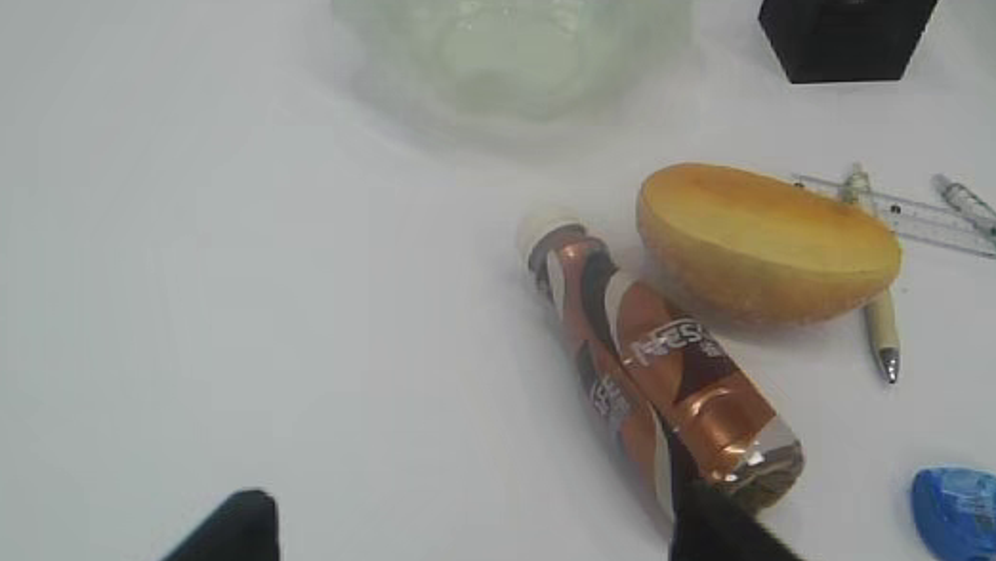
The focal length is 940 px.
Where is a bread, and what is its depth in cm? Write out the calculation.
Pixel: (758, 249)
Endpoints: (638, 209), (881, 290)
Size in pixels = √((881 − 638)² + (290 − 209)²) = 256 px
Actual size ≈ 11.1 cm
Distance from the camera = focal length × actual size / size in pixels = 940 × 11.1 / 256 = 40.8 cm
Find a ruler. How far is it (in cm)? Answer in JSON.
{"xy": [916, 220], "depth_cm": 49.2}
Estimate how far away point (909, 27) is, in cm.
55.1
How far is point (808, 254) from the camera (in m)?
0.410
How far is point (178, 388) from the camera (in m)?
0.417
